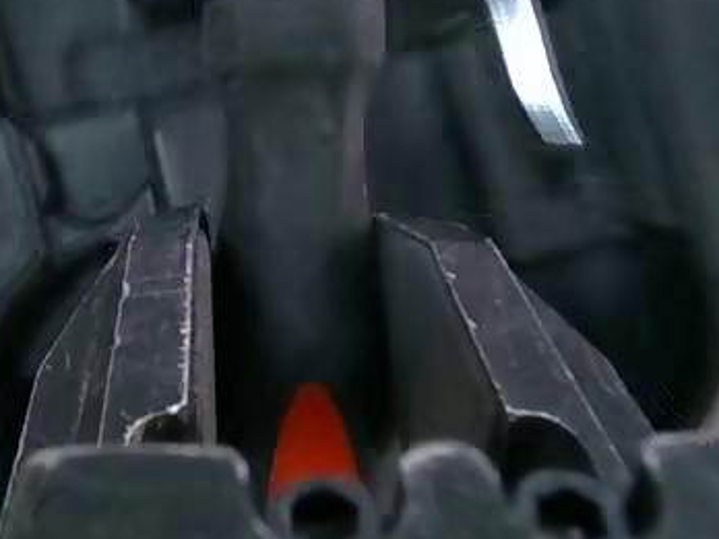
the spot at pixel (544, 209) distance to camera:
0.144 m
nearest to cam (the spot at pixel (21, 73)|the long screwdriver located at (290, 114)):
the long screwdriver located at (290, 114)
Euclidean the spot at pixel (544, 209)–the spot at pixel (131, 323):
0.094 m
